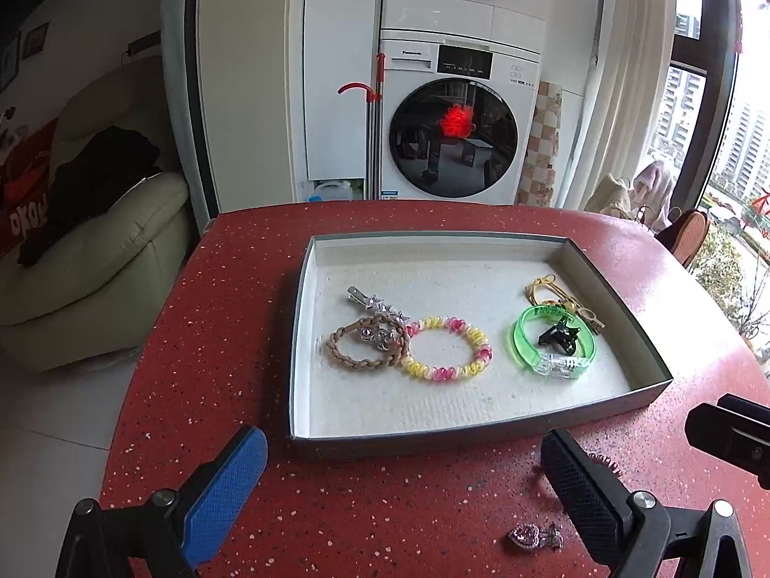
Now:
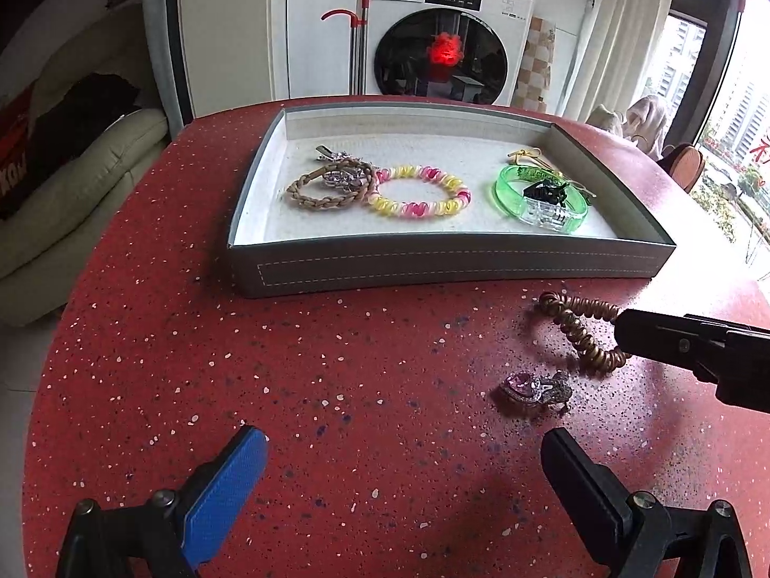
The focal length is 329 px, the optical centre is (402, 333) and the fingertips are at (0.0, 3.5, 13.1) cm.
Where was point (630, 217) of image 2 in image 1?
[633, 347]
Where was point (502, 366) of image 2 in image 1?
[511, 518]
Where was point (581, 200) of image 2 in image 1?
[590, 339]
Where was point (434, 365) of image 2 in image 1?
[459, 522]
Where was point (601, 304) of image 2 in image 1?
[600, 455]
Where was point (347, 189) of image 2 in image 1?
[381, 345]
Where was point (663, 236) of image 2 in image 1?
[662, 367]
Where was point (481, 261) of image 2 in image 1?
[498, 432]
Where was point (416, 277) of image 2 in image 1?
[445, 446]
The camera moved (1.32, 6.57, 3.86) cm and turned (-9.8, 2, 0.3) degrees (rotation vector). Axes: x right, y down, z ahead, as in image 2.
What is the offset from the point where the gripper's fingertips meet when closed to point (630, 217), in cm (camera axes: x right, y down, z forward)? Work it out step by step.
Same point in image 1: (633, 347)
Lens distortion: too large to triangulate
Estimated depth ≈ 21.5 cm
Right of the camera ≈ 19.2 cm
Down from the camera ≈ -9.8 cm
From the fingertips = (right, down, depth) − fingertips = (19.2, -9.8, 21.5) − (0.0, 3.5, 13.1) = (19.2, -13.3, 8.4) cm
Between the fingers? no
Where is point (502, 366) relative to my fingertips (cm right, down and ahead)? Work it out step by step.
Same point in image 1: (511, 518)
Lens distortion: too large to triangulate
Estimated depth ≈ 14.9 cm
Right of the camera ≈ 4.7 cm
Down from the camera ≈ 1.6 cm
From the fingertips = (right, down, depth) − fingertips = (4.7, 1.6, 14.9) − (0.0, 3.5, 13.1) = (4.7, -1.9, 1.8) cm
Between the fingers? no
